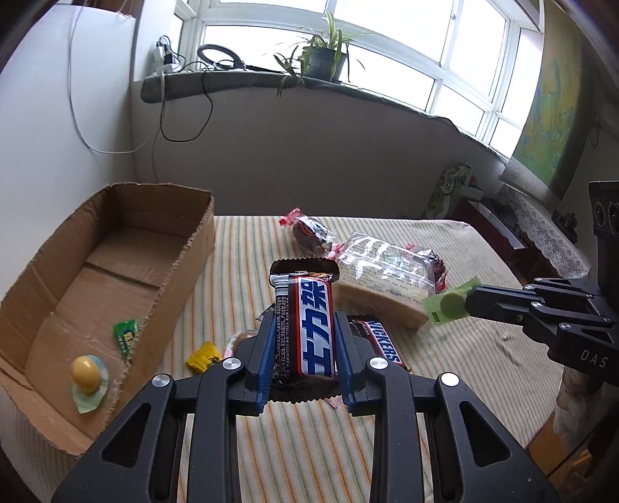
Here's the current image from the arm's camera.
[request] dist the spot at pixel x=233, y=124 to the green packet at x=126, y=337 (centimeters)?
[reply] Around 58.1 centimeters.
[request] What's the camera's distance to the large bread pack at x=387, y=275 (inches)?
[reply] 8.9 inches, roughly.
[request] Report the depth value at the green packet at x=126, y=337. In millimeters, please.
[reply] The camera is 150 millimeters from the green packet at x=126, y=337.
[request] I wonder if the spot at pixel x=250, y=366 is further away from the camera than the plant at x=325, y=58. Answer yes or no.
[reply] No.
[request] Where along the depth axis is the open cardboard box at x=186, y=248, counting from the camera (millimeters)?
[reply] Somewhere near 164 millimeters.
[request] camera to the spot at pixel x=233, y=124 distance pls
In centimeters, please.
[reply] It's about 54.7 centimeters away.
